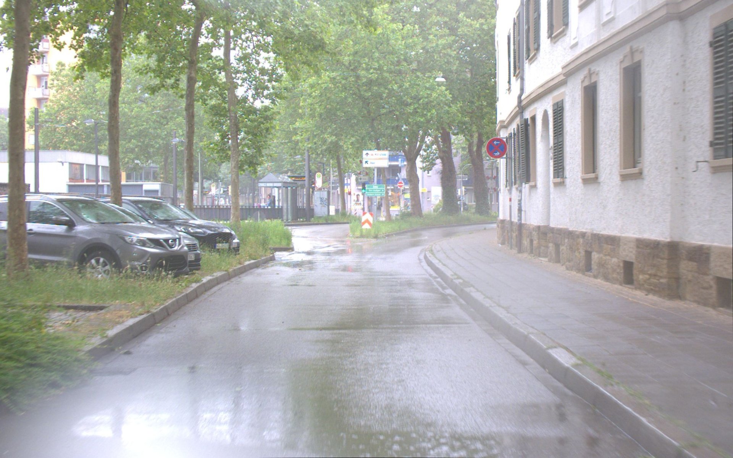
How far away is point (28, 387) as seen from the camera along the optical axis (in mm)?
10246

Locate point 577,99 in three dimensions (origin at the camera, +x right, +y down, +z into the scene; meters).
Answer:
(4.15, -2.42, 25.49)

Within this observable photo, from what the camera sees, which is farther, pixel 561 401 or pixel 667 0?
pixel 667 0

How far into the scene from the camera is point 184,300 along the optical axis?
748 inches

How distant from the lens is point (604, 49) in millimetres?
21343

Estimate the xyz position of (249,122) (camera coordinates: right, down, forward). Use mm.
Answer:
(-4123, -3654, 47074)

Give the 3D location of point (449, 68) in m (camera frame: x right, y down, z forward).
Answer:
(4.71, -8.56, 72.36)

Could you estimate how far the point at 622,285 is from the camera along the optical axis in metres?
20.2

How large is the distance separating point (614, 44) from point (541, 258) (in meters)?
8.51

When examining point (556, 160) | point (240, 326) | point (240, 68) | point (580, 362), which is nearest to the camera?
point (580, 362)

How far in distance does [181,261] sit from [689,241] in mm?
8866

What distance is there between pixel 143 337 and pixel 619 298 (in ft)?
22.2

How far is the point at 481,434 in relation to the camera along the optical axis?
9.05 metres

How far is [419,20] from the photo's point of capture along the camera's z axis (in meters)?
71.9

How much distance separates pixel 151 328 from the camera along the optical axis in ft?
51.7

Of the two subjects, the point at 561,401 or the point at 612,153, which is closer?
the point at 561,401

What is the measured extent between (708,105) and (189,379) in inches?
304

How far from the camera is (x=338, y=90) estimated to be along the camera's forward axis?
71645 mm

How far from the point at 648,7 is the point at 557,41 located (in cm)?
997

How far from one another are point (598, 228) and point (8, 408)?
14.6 metres

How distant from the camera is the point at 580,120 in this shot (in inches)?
1002

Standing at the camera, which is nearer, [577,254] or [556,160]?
[577,254]

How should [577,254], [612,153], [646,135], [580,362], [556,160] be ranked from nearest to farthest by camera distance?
[580,362]
[646,135]
[612,153]
[577,254]
[556,160]
